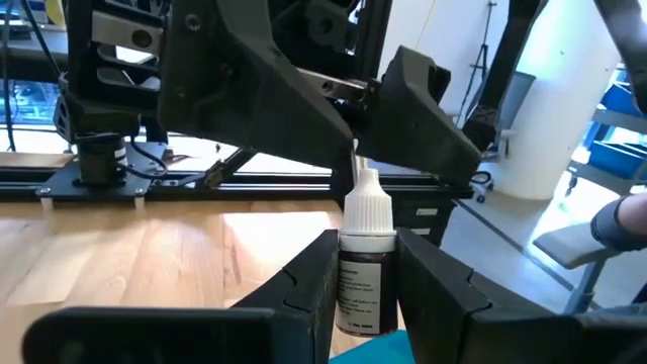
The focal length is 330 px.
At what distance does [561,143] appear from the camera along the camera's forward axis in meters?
2.83

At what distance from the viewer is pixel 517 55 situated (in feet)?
1.83

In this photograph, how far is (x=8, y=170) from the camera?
0.45 meters

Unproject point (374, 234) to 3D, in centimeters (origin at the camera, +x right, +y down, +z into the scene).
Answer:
(1.4, 1.4, 9.6)

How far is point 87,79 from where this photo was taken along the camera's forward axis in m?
0.12

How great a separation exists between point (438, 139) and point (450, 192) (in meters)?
0.52

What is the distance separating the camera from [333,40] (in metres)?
0.18

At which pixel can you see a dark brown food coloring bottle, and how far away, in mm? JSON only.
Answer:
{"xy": [366, 273], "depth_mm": 94}

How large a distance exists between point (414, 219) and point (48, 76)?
74.1 cm

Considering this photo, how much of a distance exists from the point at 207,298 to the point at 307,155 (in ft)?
0.88

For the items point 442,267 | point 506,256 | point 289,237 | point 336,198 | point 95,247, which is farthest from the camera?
point 506,256

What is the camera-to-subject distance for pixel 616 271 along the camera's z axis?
6.368ft

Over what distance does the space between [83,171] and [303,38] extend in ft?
1.34

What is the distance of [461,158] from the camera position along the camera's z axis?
0.483 ft

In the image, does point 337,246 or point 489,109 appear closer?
point 337,246

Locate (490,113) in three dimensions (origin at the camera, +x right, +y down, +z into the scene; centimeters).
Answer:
(29.8, -13.1, 58.9)

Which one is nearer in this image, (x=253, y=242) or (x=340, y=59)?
(x=340, y=59)

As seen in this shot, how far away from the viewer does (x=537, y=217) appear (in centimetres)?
281.2
